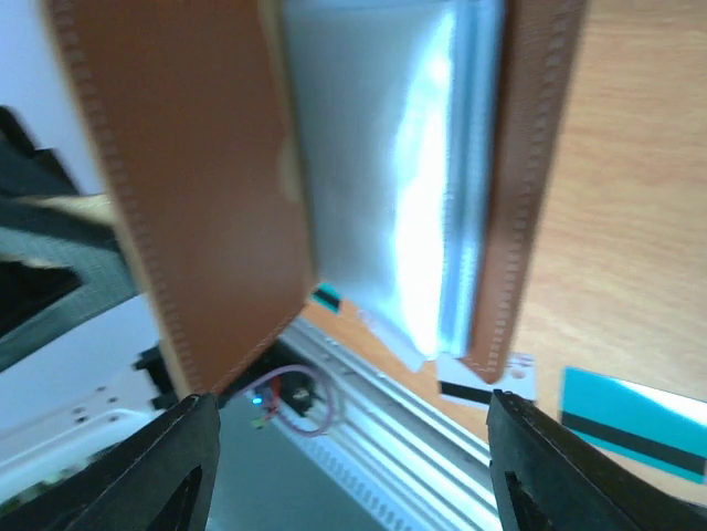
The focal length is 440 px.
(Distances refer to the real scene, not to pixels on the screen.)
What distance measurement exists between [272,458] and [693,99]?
1.938 ft

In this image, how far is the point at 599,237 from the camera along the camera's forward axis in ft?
0.912

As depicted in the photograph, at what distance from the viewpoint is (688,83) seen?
234mm

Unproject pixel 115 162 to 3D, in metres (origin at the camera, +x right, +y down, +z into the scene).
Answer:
(-0.046, -0.020, 0.085)

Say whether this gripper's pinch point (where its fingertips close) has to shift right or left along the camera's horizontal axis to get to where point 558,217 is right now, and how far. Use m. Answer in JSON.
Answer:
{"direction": "right", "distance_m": 0.140}

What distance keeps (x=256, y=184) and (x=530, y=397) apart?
0.292 metres

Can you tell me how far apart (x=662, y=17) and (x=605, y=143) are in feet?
0.227

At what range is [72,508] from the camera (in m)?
0.054

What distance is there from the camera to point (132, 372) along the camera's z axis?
45.1 cm

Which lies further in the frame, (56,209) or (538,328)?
(538,328)

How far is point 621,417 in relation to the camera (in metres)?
0.287

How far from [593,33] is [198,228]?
273 mm

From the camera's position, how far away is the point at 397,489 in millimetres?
442

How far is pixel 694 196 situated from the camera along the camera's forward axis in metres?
0.241

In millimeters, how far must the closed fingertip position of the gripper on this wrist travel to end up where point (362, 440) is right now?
404

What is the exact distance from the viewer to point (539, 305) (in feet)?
1.025

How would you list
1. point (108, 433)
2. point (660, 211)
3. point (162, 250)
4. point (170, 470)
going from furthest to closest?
point (108, 433)
point (660, 211)
point (162, 250)
point (170, 470)

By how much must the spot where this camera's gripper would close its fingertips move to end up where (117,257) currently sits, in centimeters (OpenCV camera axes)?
(-5.8, -3.5, 1.1)

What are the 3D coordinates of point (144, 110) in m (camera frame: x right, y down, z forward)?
(-0.040, -0.030, 0.085)

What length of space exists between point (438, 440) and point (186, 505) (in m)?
0.356

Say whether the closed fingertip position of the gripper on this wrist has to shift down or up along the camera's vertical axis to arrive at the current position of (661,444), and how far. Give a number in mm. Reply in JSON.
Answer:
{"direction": "down", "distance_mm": 82}

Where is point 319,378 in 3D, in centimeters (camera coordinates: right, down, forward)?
(-3.5, 13.3, 49.8)

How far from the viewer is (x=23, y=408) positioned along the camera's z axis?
2.040ft

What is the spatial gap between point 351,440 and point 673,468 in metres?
0.296

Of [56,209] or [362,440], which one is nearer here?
[56,209]

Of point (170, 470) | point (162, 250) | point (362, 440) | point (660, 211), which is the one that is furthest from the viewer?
point (362, 440)

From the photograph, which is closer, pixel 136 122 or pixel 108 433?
pixel 136 122
